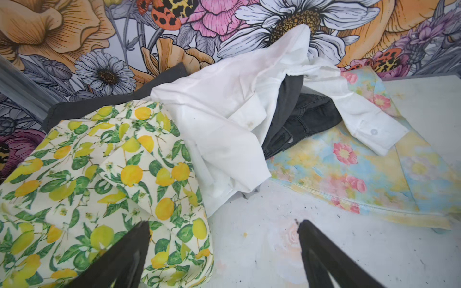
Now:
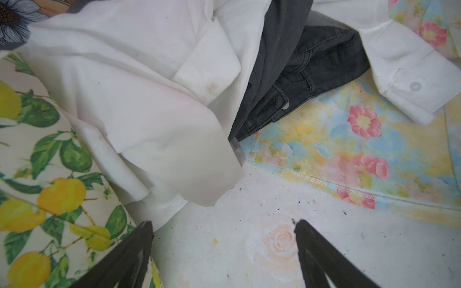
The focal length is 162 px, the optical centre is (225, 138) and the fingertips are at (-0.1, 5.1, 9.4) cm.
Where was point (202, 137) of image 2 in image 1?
[249, 148]
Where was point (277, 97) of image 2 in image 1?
[285, 134]
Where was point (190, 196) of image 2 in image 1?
[240, 183]
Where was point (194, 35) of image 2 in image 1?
[243, 98]
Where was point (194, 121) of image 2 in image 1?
[245, 139]
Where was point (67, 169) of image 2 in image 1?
[183, 158]
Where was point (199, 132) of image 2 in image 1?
[248, 145]
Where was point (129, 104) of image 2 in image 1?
[210, 129]
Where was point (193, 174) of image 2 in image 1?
[242, 169]
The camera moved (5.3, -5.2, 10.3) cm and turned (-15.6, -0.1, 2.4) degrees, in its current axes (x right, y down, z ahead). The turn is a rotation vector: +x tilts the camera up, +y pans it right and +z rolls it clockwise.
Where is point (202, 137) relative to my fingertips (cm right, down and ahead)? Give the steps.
Match in image 1: (249, 148)
Lens distortion: small
With the camera's turn undone = (249, 148) rotated by (15.6, 0.1, -2.4) degrees = (249, 102)
Parallax in x = 249 - 202 = 47 px
Pixels from centre = 249 - 225 = 24 px
Depth = (focal length · move right - pixels from centre · move ahead) / parallax = (162 · 5.3 - 24 · 10.3) / 47 = (858.6 - 247.2) / 47 = 611.4 / 47 = 13.0 cm
Right of the camera = (x - centre x) · depth / focal length = (202 - 225) · 13.0 / 162 = -1.8 cm
Down from the camera = (y - centre y) · depth / focal length = (137 - 138) · 13.0 / 162 = -0.1 cm
Offset = (right, down, depth) - fingertips = (-1.8, -0.1, 13.0) - (-0.1, 5.1, 9.4) = (-1.7, -5.2, 3.6) cm
Between the fingers? no
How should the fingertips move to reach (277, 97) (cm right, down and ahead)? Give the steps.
Match in image 1: (285, 134)
Lens distortion: small, but non-square pixels can throw off triangulation
Depth ≈ 21.2 cm
Right of the camera ≈ 6.9 cm
Down from the camera ≈ -5.1 cm
Offset = (right, down, depth) - fingertips = (6.9, -5.1, 21.2) - (-0.1, 5.1, 9.4) = (7.0, -10.2, 11.8) cm
Between the fingers? no
